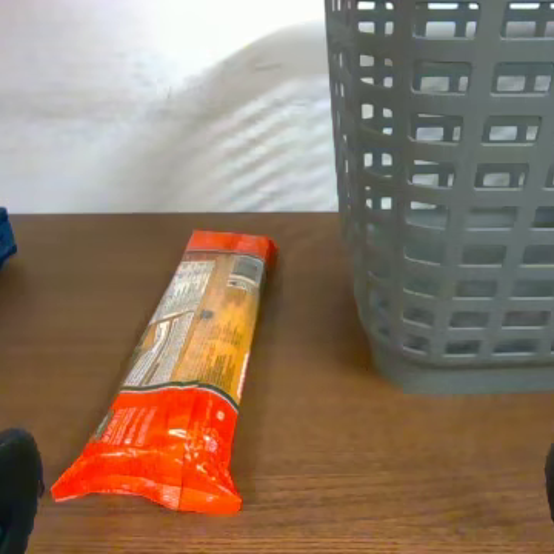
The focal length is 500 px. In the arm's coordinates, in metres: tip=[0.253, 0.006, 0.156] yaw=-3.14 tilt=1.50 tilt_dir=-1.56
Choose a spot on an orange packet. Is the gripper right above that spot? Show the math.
Orange packet: at (156, 453)
Spot straight below the gripper: below the image
Error right in the image ~ -0.079 m
Error up in the image ~ 0.116 m
Image right, in the arm's axes = (cos(yaw), sin(yaw)) = (cos(-3.14), sin(-3.14)) = (-1.000, -0.002)
Image up, in the arm's axes = (-sin(yaw), cos(yaw)) = (0.002, -1.000)
Move = error right * image right + error up * image up = -0.079 * (-1.000, -0.002) + 0.116 * (0.002, -1.000) = (0.079, -0.116) m
Target = tip + move = (0.253, 0.006) + (0.079, -0.116) = (0.332, -0.110) m
Length of the move = sqrt(0.079**2 + (-0.116)**2) = 0.140 m
Lined up (within 0.02 m)? 0.140 >= 0.02, so no
